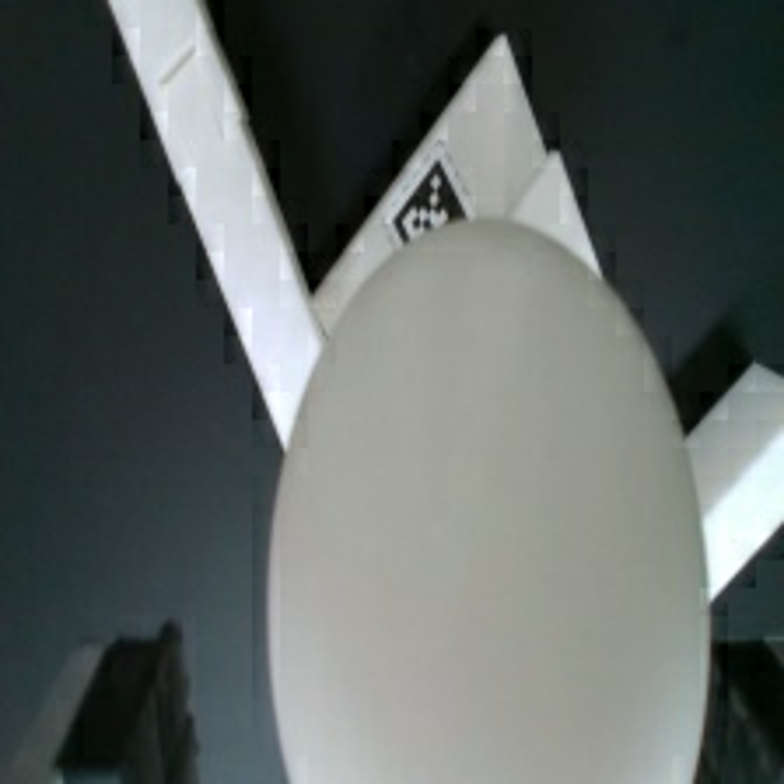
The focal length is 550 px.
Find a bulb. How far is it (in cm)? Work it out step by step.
Location: (456, 526)
Edges: (278, 502), (698, 502)
Size in the image = 698 - 278 = 420 px
True size ≈ 5.9 cm
Depth = focal length × true size / size in the image = 550 × 5.9 / 420 = 7.7 cm
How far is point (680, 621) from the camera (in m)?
0.07
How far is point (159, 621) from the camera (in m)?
0.21
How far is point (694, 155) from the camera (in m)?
0.22
